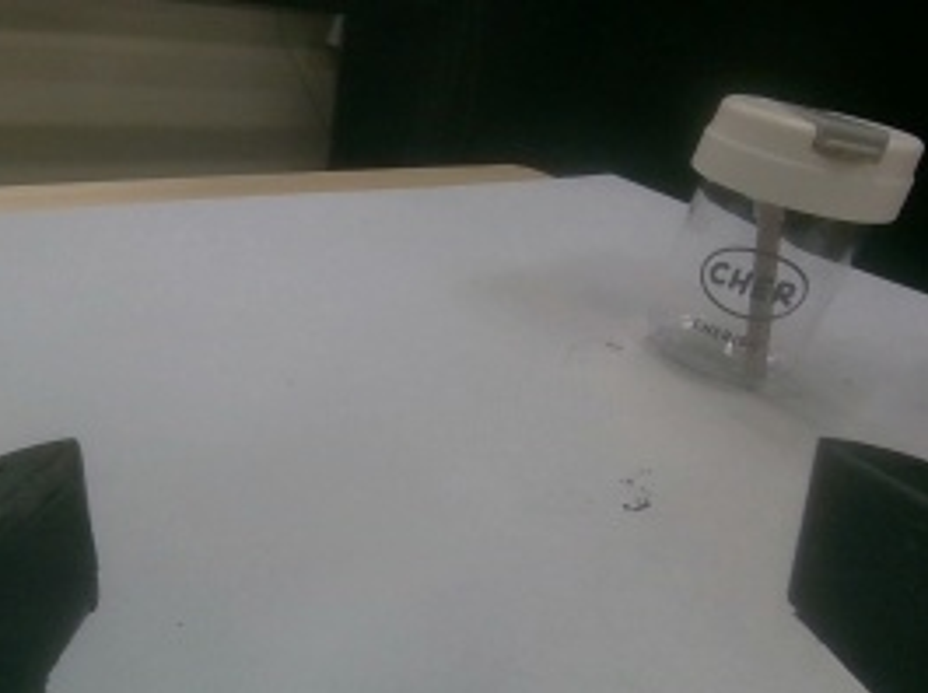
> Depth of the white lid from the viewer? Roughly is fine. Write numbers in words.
twelve inches
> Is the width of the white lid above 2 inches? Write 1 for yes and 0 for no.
0
